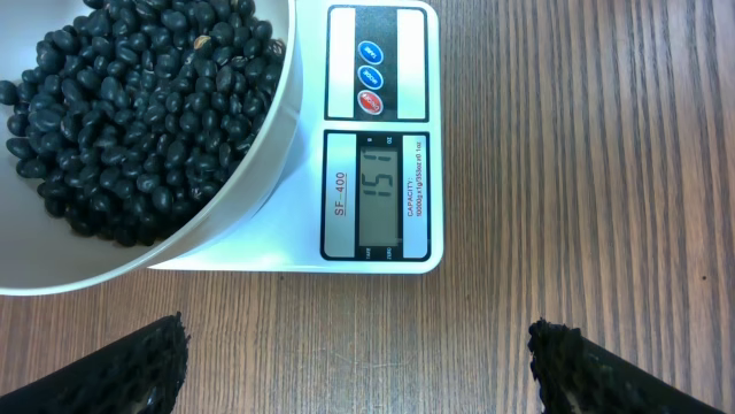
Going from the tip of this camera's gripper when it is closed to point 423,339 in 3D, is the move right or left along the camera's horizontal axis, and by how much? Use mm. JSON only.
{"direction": "right", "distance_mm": 30}

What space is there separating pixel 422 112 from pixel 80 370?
0.576 ft

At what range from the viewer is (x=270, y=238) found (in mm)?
190

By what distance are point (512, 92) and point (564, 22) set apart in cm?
5.4

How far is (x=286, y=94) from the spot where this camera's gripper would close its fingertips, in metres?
0.08

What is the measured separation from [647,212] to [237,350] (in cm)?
23.6

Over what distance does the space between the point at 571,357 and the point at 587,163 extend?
0.15m

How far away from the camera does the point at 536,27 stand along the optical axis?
0.22 m

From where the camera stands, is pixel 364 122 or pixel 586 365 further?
pixel 364 122

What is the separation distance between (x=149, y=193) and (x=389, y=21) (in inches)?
5.98

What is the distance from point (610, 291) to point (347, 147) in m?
0.16

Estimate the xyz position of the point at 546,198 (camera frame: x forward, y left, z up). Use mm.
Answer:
(204, -98, 5)

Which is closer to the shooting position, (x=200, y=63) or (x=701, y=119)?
(x=200, y=63)

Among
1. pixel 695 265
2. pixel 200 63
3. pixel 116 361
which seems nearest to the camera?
pixel 116 361

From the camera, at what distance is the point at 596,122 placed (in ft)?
0.68

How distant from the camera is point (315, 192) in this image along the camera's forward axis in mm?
192

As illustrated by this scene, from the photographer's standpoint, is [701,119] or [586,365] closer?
[586,365]

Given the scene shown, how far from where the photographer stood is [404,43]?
0.20 meters

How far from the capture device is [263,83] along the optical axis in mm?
164

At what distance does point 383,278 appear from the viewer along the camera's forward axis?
205 millimetres

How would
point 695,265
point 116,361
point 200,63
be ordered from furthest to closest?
point 695,265, point 200,63, point 116,361

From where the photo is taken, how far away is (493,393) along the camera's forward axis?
19.2 cm

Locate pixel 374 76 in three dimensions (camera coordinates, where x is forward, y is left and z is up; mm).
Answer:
(201, -4, 71)

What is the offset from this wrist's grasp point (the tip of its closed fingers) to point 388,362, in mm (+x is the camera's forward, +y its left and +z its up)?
(103, -12, -48)

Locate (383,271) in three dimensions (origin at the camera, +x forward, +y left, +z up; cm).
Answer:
(18.7, -0.7, -3.2)

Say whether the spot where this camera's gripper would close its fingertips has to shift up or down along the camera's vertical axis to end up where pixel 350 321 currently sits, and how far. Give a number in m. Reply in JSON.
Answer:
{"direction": "down", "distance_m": 0.028}

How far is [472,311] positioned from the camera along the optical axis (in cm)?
19.8
